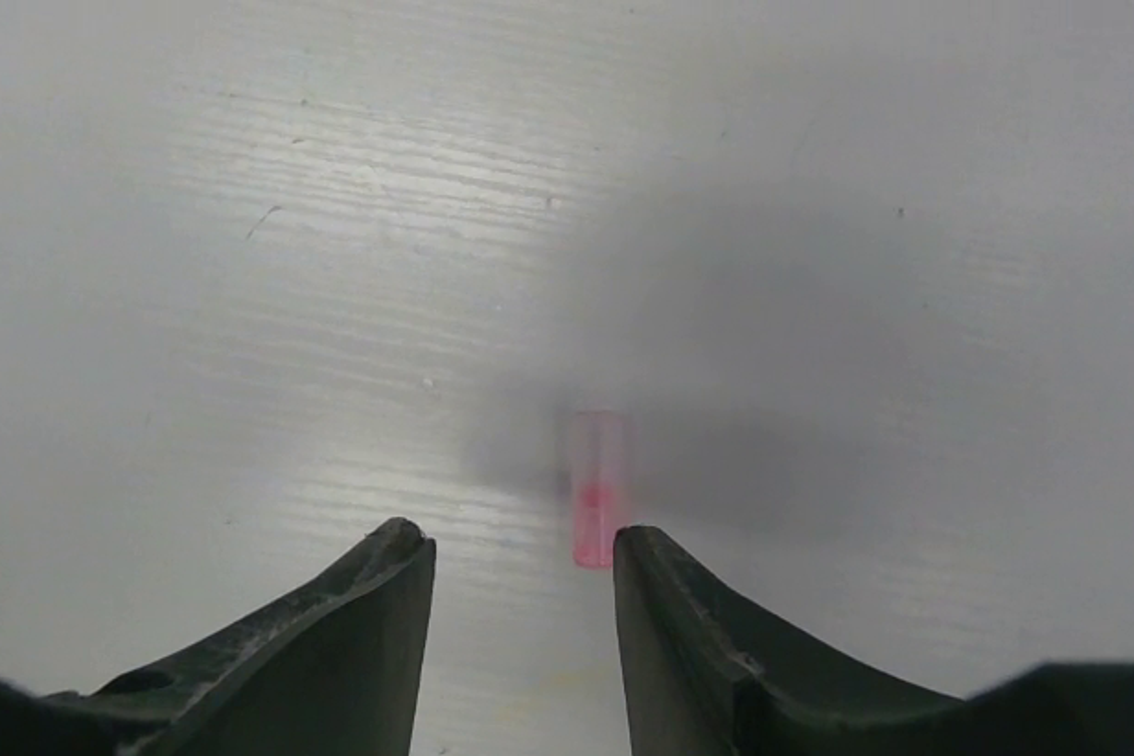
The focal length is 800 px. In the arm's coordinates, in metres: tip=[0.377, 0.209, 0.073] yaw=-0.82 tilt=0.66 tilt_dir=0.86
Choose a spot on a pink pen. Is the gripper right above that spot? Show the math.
Pink pen: at (601, 433)
Spot straight below the gripper: (541, 462)
Error right in the image ≈ 0.015 m
Error up in the image ≈ 0.008 m
Image right, in the arm's axes = (cos(yaw), sin(yaw)) = (cos(-0.82), sin(-0.82)) = (0.682, -0.731)
Image up, in the arm's axes = (-sin(yaw), cos(yaw)) = (0.731, 0.682)
Move = error right × image right + error up × image up = 0.015 × (0.682, -0.731) + 0.008 × (0.731, 0.682) = (0.016, -0.006) m
Target = tip + move = (0.377, 0.209) + (0.016, -0.006) = (0.393, 0.203) m
Distance to move = √(0.016² + (-0.006)²) = 0.017 m
Lined up (within 0.02 m)? 0.017 < 0.02, so yes
